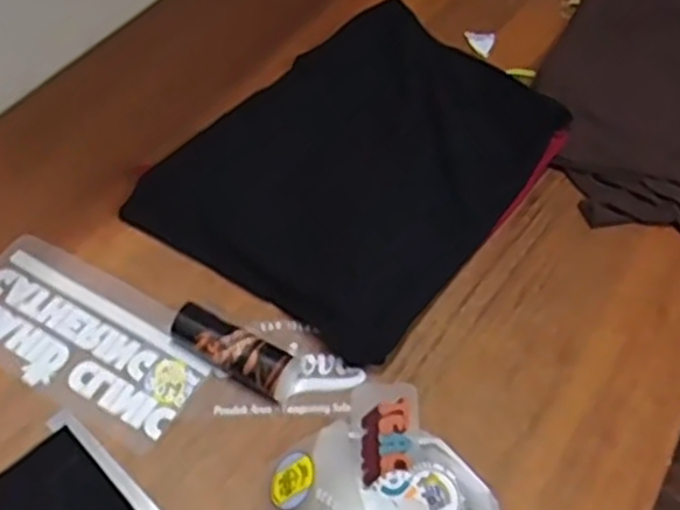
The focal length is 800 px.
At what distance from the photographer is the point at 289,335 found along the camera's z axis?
2.883 feet

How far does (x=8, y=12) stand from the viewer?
1037 millimetres

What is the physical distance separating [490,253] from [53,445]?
0.535 metres

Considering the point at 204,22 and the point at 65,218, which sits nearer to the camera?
the point at 65,218

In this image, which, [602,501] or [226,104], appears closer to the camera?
[602,501]

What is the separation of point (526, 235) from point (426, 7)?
0.452 m

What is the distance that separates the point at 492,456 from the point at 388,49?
58.0cm

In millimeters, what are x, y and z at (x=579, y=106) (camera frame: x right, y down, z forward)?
(333, -207, 1105)

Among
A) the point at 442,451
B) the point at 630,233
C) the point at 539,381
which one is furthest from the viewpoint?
the point at 630,233

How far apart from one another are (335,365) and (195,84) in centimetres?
42.8

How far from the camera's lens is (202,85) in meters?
1.046

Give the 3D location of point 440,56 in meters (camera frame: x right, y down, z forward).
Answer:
(0.146, -0.288, 1.147)

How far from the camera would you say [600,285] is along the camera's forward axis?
0.976 m

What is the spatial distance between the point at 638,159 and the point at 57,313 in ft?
2.456

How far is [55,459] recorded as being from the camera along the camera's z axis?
776 mm

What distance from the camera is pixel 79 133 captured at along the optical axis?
1011mm

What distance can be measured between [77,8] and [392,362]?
2.230ft

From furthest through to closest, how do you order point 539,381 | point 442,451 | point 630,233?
point 630,233, point 539,381, point 442,451

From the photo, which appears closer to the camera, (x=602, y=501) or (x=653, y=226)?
(x=602, y=501)

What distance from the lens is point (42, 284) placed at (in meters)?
0.894

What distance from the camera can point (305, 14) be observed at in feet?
3.684

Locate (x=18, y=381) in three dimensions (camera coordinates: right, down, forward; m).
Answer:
(-0.330, 0.129, 0.828)

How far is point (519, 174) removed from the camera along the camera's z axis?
105.7 cm
